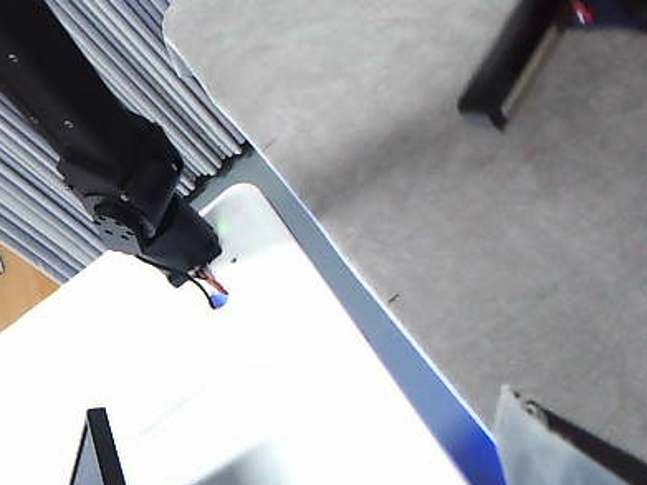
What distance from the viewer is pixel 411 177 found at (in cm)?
58.5

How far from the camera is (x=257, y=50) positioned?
766 millimetres

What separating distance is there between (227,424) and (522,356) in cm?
21.6

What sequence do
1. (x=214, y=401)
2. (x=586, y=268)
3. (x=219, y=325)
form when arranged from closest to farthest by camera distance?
(x=586, y=268) < (x=214, y=401) < (x=219, y=325)

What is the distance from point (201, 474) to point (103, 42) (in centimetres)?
121.0

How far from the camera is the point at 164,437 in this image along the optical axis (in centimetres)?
56.7

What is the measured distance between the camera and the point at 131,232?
536 mm

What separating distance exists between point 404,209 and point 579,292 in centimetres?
14.8

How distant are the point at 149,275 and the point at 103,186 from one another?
0.572 ft

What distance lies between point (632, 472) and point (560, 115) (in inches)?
18.83

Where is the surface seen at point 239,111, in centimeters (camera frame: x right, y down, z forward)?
(-8.3, -12.8, 72.9)

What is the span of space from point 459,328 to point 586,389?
0.09m

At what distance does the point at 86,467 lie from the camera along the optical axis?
0.44 metres

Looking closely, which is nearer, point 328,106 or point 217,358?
point 217,358

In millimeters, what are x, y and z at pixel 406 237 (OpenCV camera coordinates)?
(61, -4, 559)

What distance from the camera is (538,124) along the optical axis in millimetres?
555

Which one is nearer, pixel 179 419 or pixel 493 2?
pixel 179 419

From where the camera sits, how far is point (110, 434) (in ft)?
1.42

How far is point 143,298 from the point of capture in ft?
2.15

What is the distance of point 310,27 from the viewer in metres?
0.74

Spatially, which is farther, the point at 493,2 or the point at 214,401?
the point at 493,2

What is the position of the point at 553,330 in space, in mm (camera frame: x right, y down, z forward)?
(140, 54, 470)

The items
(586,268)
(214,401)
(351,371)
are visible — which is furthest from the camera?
(214,401)
